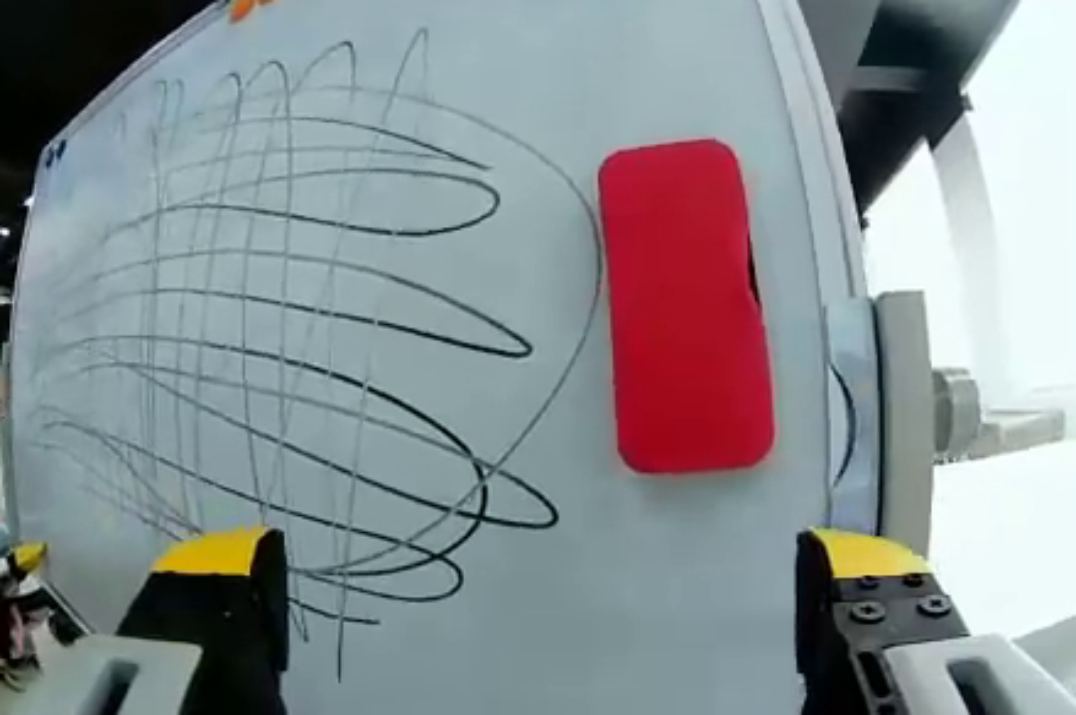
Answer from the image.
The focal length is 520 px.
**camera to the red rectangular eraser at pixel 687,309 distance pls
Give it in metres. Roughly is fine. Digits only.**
0.16

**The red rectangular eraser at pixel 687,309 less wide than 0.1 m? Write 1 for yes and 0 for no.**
1

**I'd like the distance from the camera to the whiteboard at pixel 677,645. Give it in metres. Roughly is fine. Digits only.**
0.16

